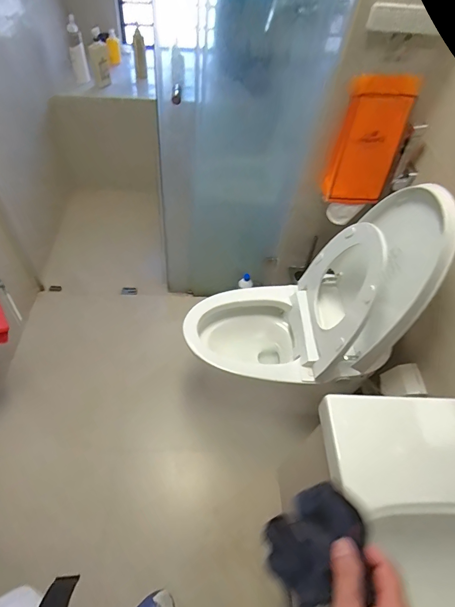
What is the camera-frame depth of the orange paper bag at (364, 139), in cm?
110.7
